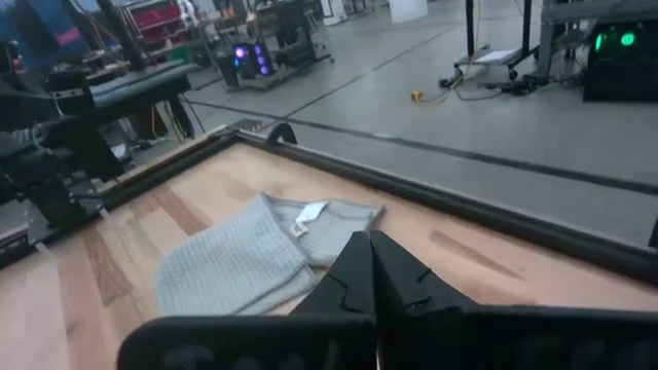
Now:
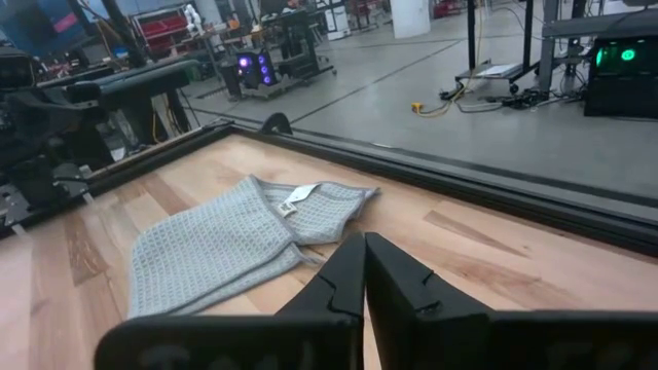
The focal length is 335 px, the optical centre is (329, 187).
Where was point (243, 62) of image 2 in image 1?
[239, 52]
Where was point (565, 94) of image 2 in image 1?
[565, 79]
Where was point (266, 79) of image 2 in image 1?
[263, 70]
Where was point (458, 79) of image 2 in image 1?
[456, 66]
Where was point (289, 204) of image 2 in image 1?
[300, 224]
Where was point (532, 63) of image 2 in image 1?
[531, 47]
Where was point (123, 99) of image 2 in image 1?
[128, 107]
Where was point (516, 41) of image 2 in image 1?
[515, 23]
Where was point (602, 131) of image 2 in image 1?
[601, 117]
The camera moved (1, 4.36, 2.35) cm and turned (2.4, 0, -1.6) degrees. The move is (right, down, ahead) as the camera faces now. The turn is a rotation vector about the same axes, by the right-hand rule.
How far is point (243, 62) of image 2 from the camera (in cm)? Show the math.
In image 1: (239, 52)
Lens distortion: small
Without the rotation = (239, 52) rotated by (-2.4, 0, 1.6) degrees = (244, 66)
Shift in y = 66 - 62 = 4 px, too small to triangulate
Estimated depth ≈ 495.9 cm
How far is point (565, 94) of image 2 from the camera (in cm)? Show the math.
In image 1: (565, 79)
Lens distortion: small
Without the rotation = (565, 79) rotated by (-2.4, 0, 1.6) degrees = (565, 101)
Shift in y = 101 - 94 = 7 px, too small to triangulate
Estimated depth ≈ 252.2 cm
